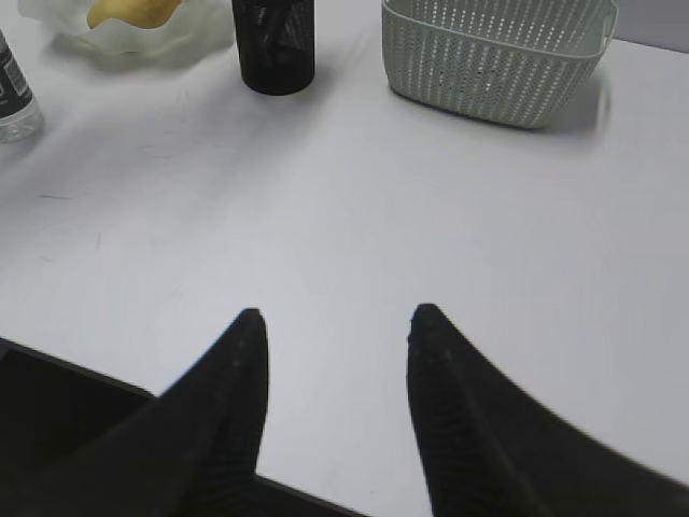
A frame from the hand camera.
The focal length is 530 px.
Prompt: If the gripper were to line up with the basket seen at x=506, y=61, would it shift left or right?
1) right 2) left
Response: 1) right

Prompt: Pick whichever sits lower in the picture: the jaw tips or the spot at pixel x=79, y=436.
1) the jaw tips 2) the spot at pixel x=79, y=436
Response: 2) the spot at pixel x=79, y=436

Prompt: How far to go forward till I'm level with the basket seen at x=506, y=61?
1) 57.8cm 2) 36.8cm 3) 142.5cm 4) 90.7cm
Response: 2) 36.8cm

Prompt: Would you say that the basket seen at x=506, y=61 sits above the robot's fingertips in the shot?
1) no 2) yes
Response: 2) yes

